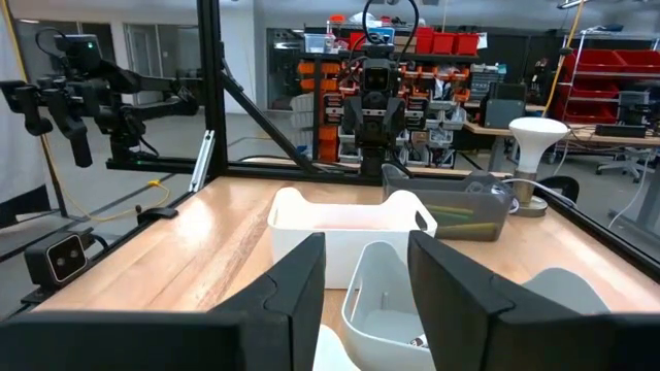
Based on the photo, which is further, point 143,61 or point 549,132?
point 143,61

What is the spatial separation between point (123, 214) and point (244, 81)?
2938mm

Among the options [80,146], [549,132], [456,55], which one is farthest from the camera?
[456,55]

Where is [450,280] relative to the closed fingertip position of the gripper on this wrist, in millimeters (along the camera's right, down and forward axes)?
(16, 2, -35)

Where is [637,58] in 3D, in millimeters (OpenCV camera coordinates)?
(3394, -1449, 3670)

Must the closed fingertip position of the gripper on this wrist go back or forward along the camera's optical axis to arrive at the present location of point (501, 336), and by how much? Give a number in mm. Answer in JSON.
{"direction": "back", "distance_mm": 53}

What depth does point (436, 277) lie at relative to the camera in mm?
81

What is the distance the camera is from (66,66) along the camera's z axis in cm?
70.1

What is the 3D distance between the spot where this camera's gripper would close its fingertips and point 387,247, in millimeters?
235

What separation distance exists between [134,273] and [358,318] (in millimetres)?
285

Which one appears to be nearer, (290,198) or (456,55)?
(290,198)

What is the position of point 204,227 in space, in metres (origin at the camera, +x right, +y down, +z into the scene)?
(-0.205, 0.062, 0.535)

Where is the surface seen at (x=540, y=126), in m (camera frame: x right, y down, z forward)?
(0.372, -0.111, 0.589)

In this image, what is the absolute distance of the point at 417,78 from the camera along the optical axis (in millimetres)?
2164

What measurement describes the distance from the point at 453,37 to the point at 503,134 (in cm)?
68.6

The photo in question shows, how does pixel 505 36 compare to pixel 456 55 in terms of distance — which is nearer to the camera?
pixel 456 55

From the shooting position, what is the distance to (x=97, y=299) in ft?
1.18

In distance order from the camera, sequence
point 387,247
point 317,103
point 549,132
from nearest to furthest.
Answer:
point 387,247
point 549,132
point 317,103

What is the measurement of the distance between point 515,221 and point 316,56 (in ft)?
7.66

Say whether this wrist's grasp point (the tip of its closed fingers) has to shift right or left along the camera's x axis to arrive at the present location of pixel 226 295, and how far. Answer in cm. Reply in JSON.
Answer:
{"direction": "left", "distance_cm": 13.0}

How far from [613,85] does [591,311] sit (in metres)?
4.79

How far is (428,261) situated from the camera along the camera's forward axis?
0.09m

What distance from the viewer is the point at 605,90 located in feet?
12.32

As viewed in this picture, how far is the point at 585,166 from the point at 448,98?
283.1 cm

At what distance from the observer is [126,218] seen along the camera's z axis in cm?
254.2

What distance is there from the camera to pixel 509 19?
427.9 centimetres

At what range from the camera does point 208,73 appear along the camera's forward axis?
2.311 feet
